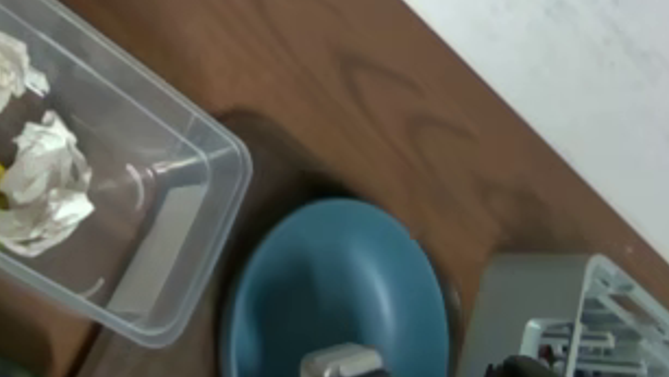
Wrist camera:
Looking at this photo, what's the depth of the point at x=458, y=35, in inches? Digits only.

27.9

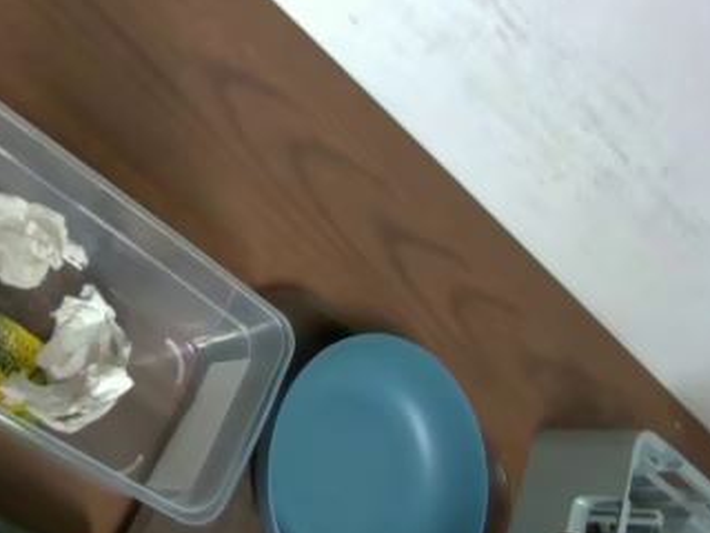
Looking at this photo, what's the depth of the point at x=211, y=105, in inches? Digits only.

21.6

